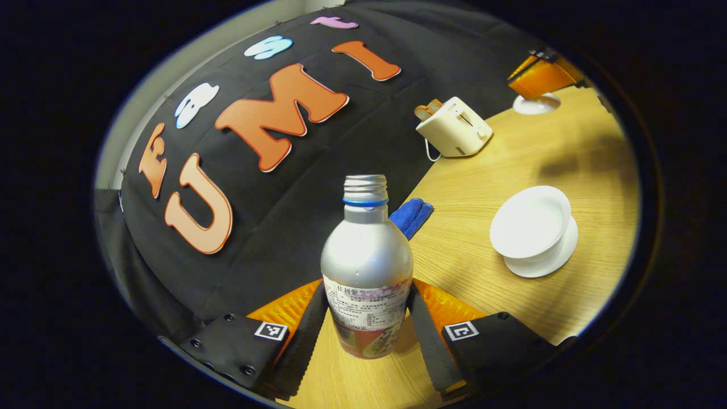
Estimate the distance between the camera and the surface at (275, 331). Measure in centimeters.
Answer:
6.3 centimeters
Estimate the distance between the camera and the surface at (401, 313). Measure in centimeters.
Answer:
12.1 centimeters
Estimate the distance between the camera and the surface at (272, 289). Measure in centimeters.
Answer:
56.2 centimeters
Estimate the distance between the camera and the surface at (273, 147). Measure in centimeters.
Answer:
52.3 centimeters
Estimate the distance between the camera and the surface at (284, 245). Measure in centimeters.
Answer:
57.4 centimeters
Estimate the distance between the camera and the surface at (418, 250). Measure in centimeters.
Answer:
37.4 centimeters
